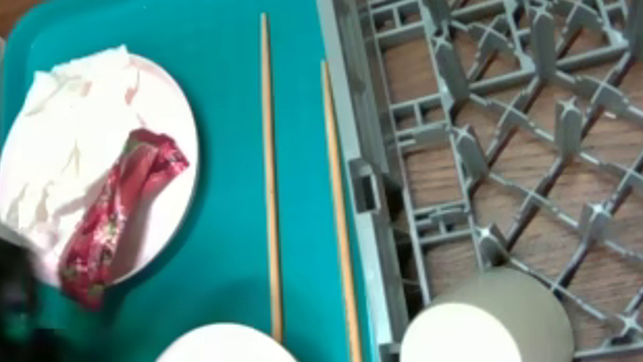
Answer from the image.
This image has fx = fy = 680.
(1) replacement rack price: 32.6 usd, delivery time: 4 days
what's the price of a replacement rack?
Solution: a replacement rack costs 32.6 usd.
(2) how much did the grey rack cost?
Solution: can't tell from a photo
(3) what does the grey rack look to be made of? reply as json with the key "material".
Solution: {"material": "plastic"}
(4) How far does the spot at column 521, row 96 lie from the point of view of this shot?
Solution: 42.3 centimeters
(5) The white napkin located at column 71, row 109 — depth?
Solution: 53.0 centimeters
(6) Depth reading at the white plate located at column 167, row 192?
Solution: 49.5 centimeters
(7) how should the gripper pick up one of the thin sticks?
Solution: pinch it gently across the middle
(8) Okay, how far behind the spot at column 483, row 346 does the spot at column 435, row 279 sit?
Solution: 12.1 centimeters
